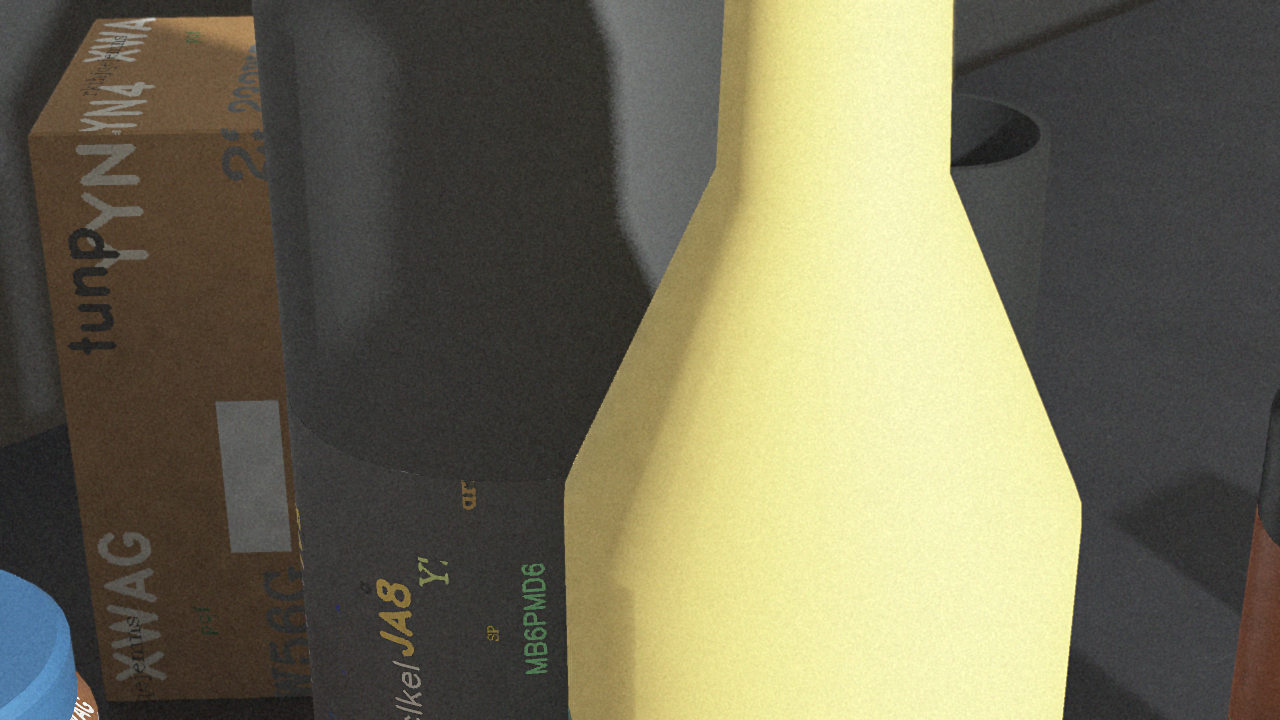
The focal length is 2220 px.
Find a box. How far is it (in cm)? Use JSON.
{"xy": [173, 359], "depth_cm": 55.2}
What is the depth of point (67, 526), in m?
0.680
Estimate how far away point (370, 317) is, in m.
0.386
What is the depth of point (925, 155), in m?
0.292
